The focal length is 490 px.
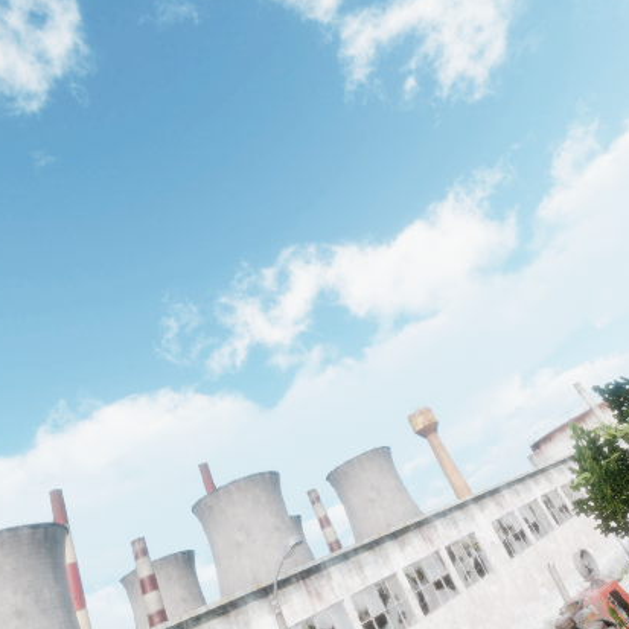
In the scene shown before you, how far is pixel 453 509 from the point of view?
30466 millimetres

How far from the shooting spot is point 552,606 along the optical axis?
1160 inches

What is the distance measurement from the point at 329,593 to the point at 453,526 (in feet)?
36.2

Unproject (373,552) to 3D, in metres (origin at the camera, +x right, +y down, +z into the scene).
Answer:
(3.28, 12.99, 24.89)

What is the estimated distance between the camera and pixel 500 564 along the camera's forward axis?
29.5m

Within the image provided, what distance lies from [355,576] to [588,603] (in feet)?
36.9

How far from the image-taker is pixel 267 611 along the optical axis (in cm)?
1993

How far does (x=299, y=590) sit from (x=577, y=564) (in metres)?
24.4

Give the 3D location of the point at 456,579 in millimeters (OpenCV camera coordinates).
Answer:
(8352, 15750, 26693)

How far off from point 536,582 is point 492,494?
6.20 m

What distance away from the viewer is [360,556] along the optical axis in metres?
24.2

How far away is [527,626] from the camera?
27196mm

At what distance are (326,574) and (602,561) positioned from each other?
27.2 m

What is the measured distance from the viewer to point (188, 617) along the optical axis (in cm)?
1786

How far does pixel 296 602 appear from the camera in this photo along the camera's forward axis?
2084 centimetres

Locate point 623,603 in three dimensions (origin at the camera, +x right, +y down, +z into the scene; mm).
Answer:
(15733, 14905, 22548)

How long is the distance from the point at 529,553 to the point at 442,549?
28.8 feet

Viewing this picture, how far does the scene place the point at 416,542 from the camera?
26889 mm

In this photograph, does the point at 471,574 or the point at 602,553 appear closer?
the point at 602,553
